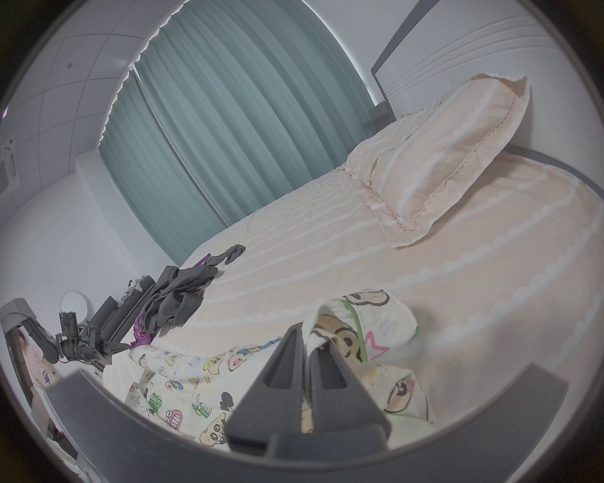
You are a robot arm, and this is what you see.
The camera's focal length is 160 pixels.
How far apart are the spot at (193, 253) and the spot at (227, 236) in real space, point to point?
roughly 27.3 in
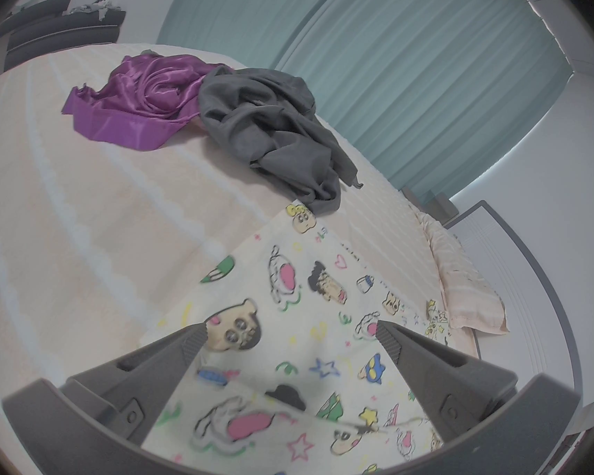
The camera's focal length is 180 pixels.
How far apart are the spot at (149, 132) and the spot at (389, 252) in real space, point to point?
roughly 18.8 in
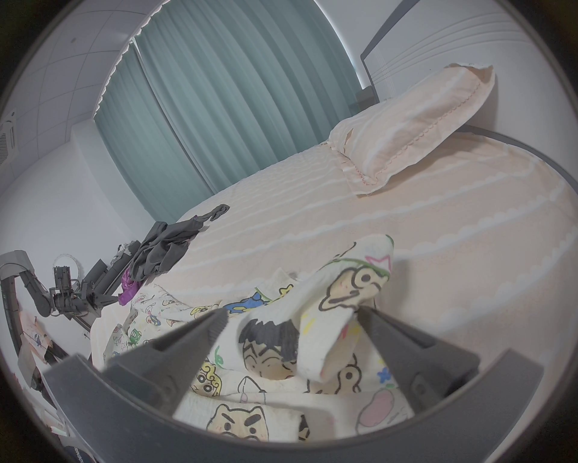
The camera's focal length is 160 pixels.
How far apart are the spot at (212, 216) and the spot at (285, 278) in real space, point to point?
roughly 22.1 in
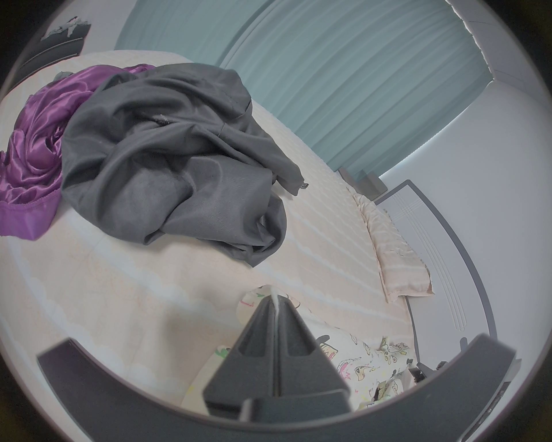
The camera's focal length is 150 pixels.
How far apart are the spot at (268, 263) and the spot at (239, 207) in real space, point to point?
roughly 4.0 in
